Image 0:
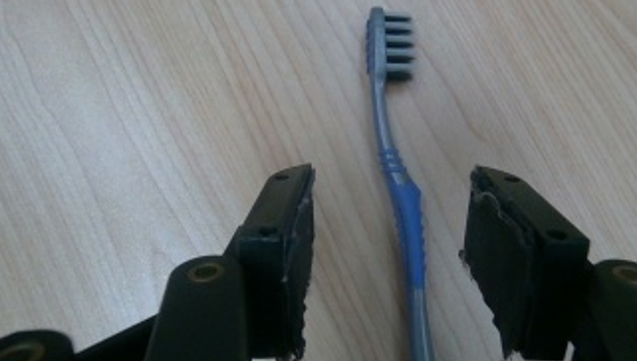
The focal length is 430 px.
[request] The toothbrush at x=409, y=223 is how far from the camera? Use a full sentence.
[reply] From where the picture was taken, the toothbrush at x=409, y=223 is about 6.0 inches away.
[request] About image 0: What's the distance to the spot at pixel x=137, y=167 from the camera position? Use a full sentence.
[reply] The camera's distance to the spot at pixel x=137, y=167 comes out to 6.3 inches.
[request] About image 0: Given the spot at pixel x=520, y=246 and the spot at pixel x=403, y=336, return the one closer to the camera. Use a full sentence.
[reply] Of the spot at pixel x=520, y=246 and the spot at pixel x=403, y=336, the one in front from the camera's view is the spot at pixel x=520, y=246.
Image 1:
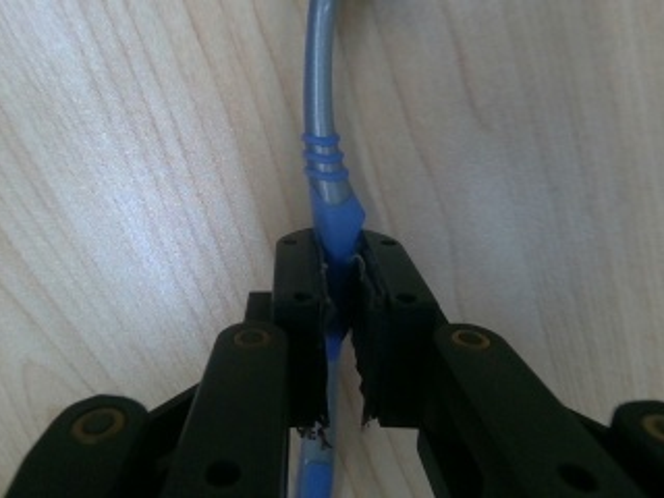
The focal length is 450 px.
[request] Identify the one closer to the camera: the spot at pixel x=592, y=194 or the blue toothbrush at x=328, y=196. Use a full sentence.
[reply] From the camera's viewpoint, the closer of the spot at pixel x=592, y=194 and the blue toothbrush at x=328, y=196 is the blue toothbrush at x=328, y=196.
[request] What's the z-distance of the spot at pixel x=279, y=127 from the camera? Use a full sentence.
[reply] Relative to the camera, the spot at pixel x=279, y=127 sits at a depth of 4.1 inches.
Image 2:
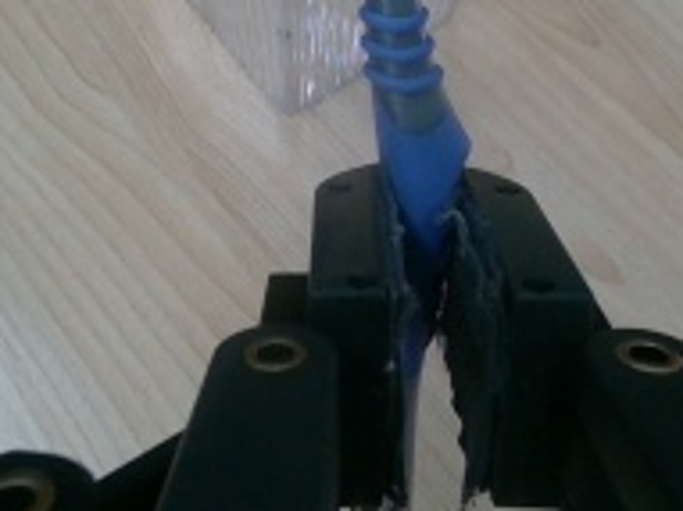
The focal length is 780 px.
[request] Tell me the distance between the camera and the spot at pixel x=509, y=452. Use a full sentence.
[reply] From the viewpoint of this photo, the spot at pixel x=509, y=452 is 3.2 inches away.
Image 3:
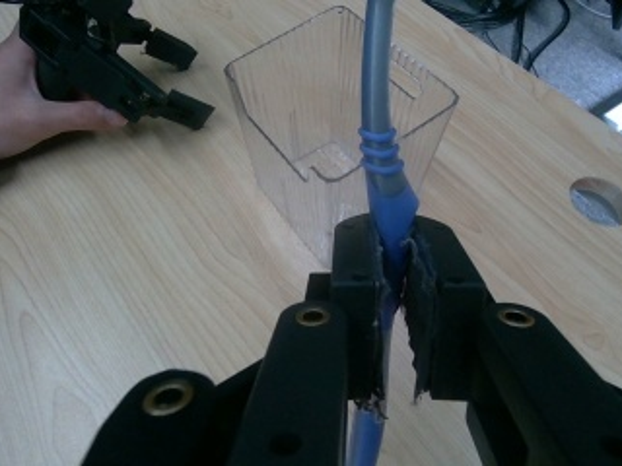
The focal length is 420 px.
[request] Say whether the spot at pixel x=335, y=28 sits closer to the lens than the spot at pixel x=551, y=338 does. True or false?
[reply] False.
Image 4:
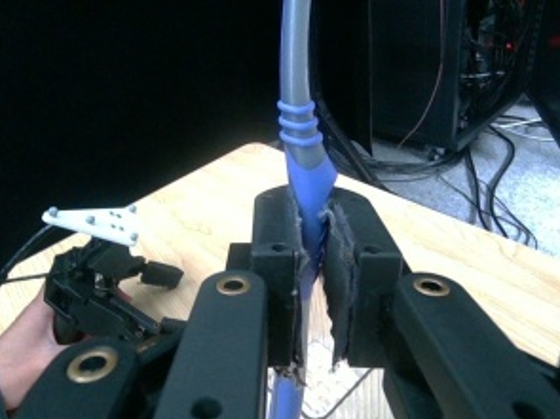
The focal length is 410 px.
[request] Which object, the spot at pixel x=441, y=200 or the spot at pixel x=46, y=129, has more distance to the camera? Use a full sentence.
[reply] Ranking the spot at pixel x=441, y=200 and the spot at pixel x=46, y=129 by depth, the farther comes out as the spot at pixel x=441, y=200.
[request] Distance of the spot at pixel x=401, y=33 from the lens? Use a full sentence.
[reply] The z-distance from the camera to the spot at pixel x=401, y=33 is 56.2 inches.
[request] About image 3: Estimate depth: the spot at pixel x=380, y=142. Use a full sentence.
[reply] From the lens, the spot at pixel x=380, y=142 is about 3.2 inches away.
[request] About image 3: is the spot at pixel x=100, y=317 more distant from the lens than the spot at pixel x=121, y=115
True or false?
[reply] False.
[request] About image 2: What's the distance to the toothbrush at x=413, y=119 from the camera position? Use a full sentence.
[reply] The distance from the camera to the toothbrush at x=413, y=119 is 3.3 inches.
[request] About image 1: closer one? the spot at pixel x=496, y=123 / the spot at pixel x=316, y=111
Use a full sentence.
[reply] Looking at the spot at pixel x=496, y=123 and the spot at pixel x=316, y=111, what sits nearer the lens is the spot at pixel x=316, y=111.
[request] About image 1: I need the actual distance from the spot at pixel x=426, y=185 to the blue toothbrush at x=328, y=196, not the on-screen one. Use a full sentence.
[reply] From the spot at pixel x=426, y=185 to the blue toothbrush at x=328, y=196 it is 1.5 inches.
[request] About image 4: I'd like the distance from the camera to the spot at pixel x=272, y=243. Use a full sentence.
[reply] From where the picture was taken, the spot at pixel x=272, y=243 is about 3.1 inches away.
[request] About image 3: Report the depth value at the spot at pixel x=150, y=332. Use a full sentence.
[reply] The range from the camera to the spot at pixel x=150, y=332 is 11.0 inches.
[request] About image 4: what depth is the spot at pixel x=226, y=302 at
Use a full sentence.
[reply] Looking through the camera, the spot at pixel x=226, y=302 is about 2.6 inches away.
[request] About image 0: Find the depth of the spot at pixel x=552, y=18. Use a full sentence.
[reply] From the lens, the spot at pixel x=552, y=18 is about 7.0 inches away.
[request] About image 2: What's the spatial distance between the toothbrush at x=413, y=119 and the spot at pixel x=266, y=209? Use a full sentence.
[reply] The straight-line distance between the toothbrush at x=413, y=119 and the spot at pixel x=266, y=209 is 6.9 inches.
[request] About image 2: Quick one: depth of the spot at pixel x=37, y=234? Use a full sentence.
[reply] Relative to the camera, the spot at pixel x=37, y=234 sits at a depth of 9.9 inches.
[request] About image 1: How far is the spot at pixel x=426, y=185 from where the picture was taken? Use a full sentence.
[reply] From the look of it, the spot at pixel x=426, y=185 is 4.4 inches from the camera.
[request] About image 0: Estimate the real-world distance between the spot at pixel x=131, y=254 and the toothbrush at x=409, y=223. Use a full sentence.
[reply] The vector from the spot at pixel x=131, y=254 to the toothbrush at x=409, y=223 has a length of 3.9 inches.
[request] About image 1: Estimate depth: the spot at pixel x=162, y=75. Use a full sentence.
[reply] The z-distance from the camera to the spot at pixel x=162, y=75 is 3.8 inches.
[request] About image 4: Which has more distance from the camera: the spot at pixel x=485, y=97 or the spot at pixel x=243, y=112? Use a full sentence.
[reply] Of the spot at pixel x=243, y=112 and the spot at pixel x=485, y=97, the camera is farther from the spot at pixel x=485, y=97.
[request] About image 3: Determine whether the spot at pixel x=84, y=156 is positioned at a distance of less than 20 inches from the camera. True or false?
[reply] True.
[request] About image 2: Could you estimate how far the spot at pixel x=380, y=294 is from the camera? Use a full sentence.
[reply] The camera sees the spot at pixel x=380, y=294 at a depth of 3.0 inches.
